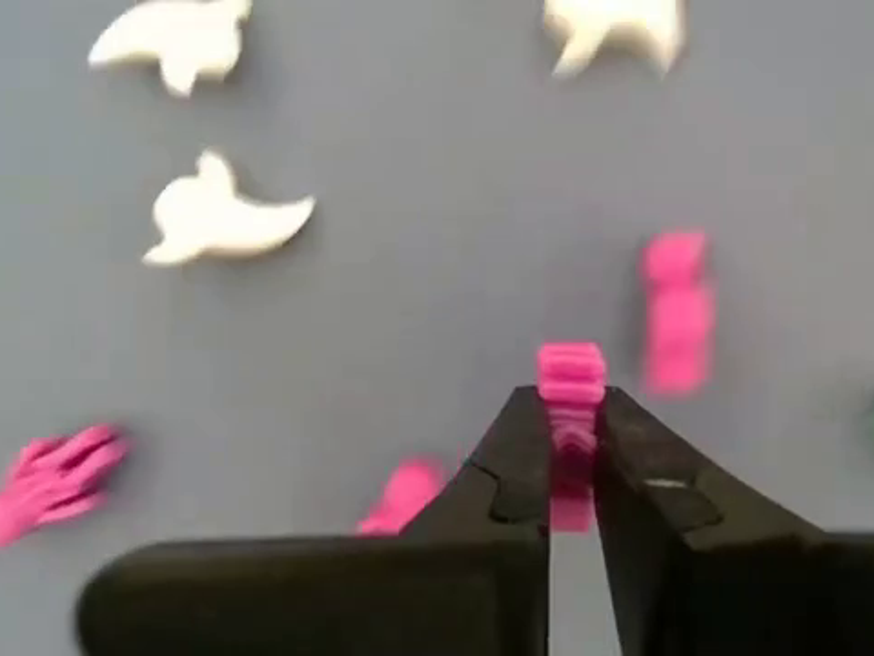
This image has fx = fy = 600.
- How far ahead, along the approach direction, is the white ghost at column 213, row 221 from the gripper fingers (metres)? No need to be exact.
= 0.04
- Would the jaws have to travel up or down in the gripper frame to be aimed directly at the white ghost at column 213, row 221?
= up
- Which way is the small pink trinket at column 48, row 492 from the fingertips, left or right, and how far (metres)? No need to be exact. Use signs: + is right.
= -0.12
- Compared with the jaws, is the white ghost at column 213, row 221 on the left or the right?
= left
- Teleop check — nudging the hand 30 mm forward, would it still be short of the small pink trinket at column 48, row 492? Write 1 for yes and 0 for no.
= 0
